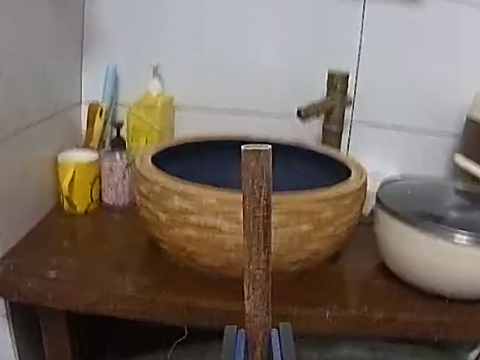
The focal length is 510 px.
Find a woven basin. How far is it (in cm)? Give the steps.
Location: (203, 227)
Endpoints: (137, 199), (360, 216)
Span in pixels = √((360 - 137)² + (216 - 199)²) = 224 px
Real span ≈ 33.9 cm
Depth = focal length × real span / span in pixels = 510 × 33.9 / 224 = 77.2 cm
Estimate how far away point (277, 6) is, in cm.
100.1
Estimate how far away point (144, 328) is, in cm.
85.2
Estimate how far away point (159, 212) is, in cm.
73.9
